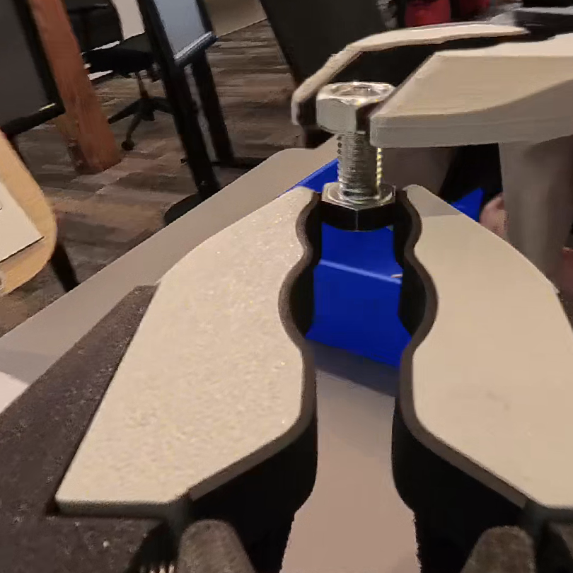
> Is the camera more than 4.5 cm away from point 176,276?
Yep
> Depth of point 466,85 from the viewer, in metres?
Close to 0.104 m.
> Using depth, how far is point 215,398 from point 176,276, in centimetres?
About 2.9 cm, straight-line.
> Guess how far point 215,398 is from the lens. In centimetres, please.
I'd estimate 7.9 cm.
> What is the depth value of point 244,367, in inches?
The camera is 3.3 in from point 244,367.
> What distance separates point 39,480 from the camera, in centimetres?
The depth is 7.2 cm.
